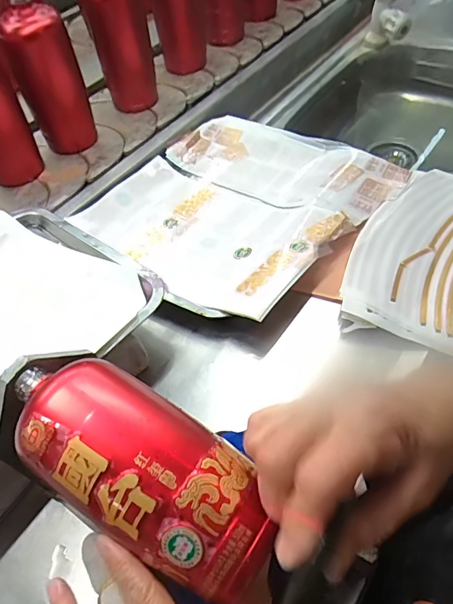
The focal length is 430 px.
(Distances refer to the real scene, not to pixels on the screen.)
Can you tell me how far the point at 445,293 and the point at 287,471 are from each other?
332 millimetres

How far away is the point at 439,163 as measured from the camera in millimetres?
716

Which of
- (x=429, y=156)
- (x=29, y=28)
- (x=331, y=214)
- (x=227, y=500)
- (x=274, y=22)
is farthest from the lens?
(x=274, y=22)

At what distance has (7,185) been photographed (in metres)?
0.645

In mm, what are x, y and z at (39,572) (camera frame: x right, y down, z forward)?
(-146, 211, 311)

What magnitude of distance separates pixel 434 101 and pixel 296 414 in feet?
2.696

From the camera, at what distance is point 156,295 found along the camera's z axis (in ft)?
1.315

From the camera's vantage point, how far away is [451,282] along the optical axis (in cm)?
44.4

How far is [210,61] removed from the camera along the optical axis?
847 mm

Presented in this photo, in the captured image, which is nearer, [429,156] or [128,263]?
[128,263]

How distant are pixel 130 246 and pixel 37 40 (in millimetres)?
292

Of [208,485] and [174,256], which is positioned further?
[174,256]

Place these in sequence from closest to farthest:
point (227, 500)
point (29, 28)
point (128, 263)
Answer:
point (227, 500) → point (128, 263) → point (29, 28)

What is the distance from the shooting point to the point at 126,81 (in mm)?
753

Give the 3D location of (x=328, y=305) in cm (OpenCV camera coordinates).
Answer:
(11.1, 0.6, 46.3)

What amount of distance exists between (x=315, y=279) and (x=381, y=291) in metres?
0.070

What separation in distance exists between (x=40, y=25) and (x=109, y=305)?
1.347 ft

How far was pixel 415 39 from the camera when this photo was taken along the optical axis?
853 millimetres

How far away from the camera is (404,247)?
0.477m

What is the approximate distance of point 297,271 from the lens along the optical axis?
44.6 centimetres

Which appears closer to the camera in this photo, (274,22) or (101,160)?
(101,160)

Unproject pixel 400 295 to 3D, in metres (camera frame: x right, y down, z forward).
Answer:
(0.178, -0.006, 0.437)

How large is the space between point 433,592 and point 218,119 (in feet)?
2.180
